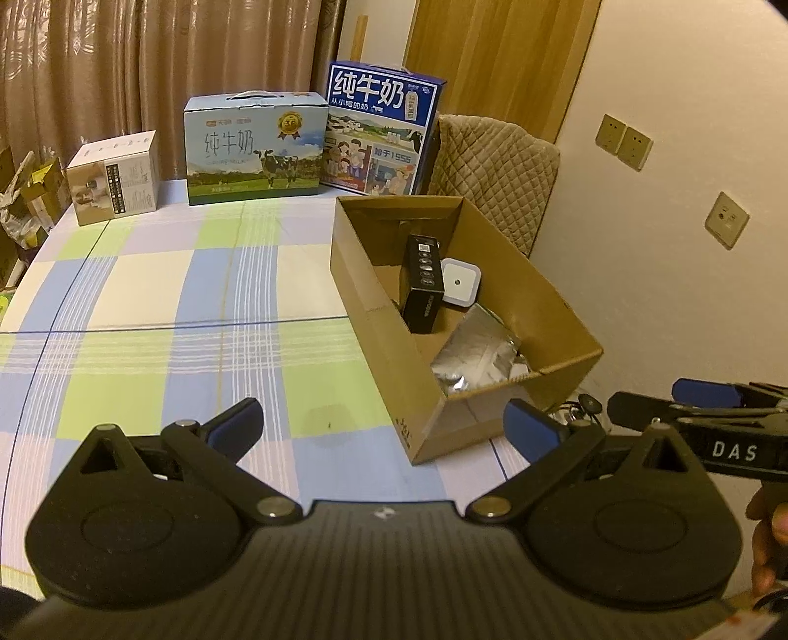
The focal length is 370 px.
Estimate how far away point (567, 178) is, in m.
0.90
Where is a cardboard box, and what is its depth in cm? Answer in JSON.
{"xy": [433, 423], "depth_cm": 30.4}
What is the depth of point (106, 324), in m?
0.41
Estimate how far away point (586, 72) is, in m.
0.73
